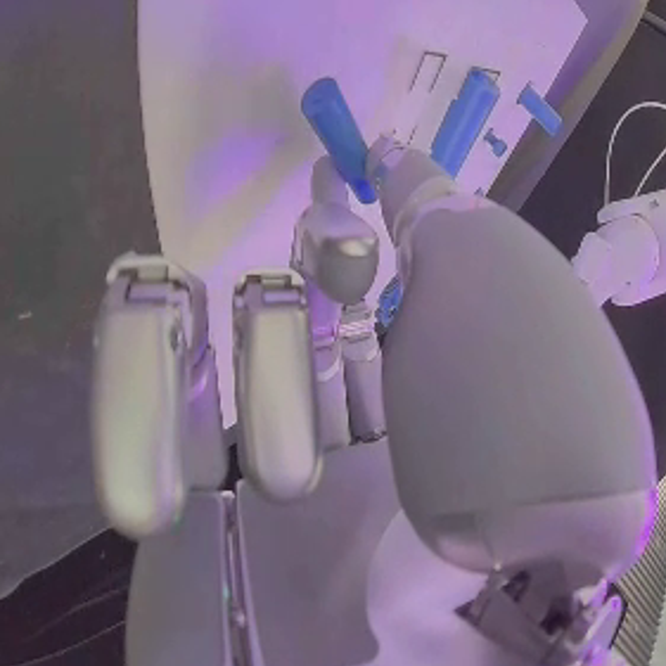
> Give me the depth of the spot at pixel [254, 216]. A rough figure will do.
0.15 meters
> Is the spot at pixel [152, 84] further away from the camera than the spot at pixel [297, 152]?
no
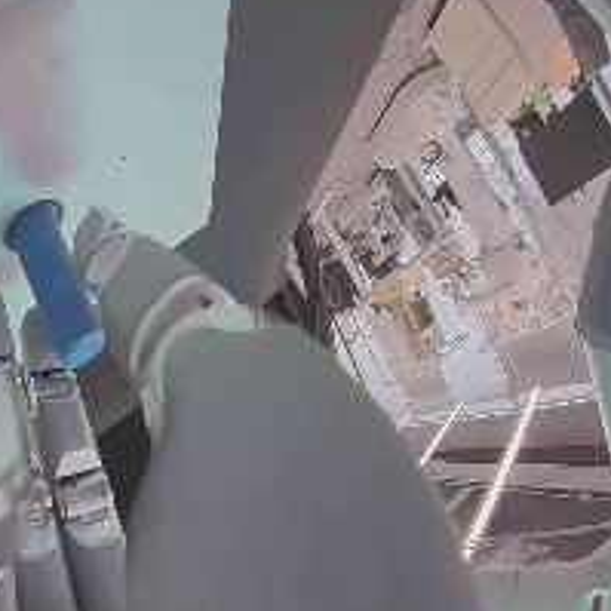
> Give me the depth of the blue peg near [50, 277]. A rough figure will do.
0.10 meters
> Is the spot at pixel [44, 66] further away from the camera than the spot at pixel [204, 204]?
no
